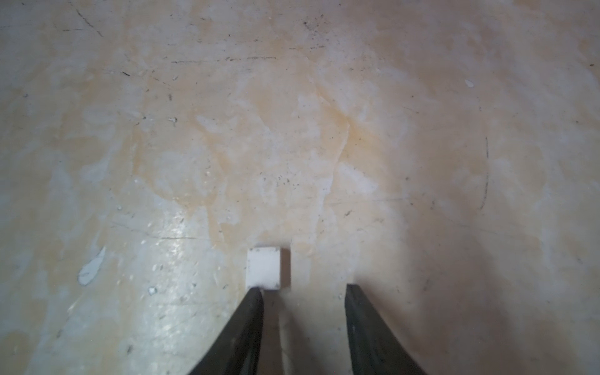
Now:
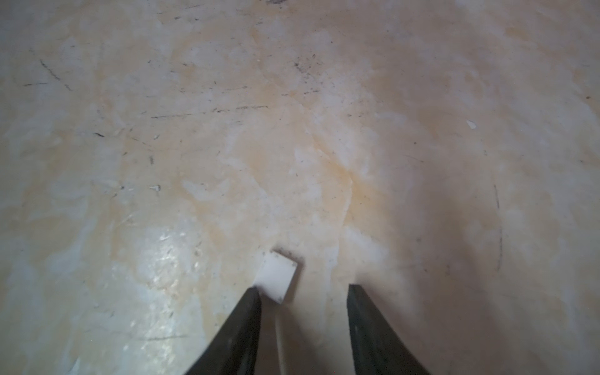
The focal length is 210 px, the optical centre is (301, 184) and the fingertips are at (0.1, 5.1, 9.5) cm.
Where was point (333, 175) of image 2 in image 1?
[332, 119]
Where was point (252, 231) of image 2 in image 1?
[255, 160]
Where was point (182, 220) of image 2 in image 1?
[195, 147]
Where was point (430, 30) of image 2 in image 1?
out of view
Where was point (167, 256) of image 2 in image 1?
[180, 175]
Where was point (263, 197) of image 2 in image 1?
[267, 134]
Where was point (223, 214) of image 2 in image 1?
[231, 145]
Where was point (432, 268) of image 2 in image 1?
[418, 203]
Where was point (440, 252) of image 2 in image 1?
[427, 190]
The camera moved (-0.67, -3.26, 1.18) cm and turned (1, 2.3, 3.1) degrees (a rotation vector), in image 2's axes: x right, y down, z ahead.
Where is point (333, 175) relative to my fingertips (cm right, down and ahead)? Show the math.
Same point in image 1: (332, 119)
Lens distortion: small, but non-square pixels can throw off triangulation
Estimated depth ≈ 12.5 cm
Right of the camera = (x - centre x) * depth / focal length = (333 - 301) * 12.5 / 210 = 1.9 cm
Down from the camera = (y - centre y) * depth / focal length = (175 - 184) * 12.5 / 210 = -0.5 cm
Offset = (right, down, depth) - fingertips = (1.9, -0.5, 12.5) - (0.1, 5.1, 9.5) = (1.8, -5.6, 3.0) cm
Between the fingers? no
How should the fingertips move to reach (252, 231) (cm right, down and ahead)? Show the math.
Same point in image 1: (255, 160)
Lens distortion: small, but non-square pixels can throw off triangulation
Estimated depth ≈ 11.1 cm
Right of the camera ≈ -2.6 cm
Down from the camera ≈ 2.3 cm
Offset = (right, down, depth) - fingertips = (-2.6, 2.3, 11.1) - (0.1, 5.1, 9.5) = (-2.7, -2.8, 1.6) cm
Between the fingers? no
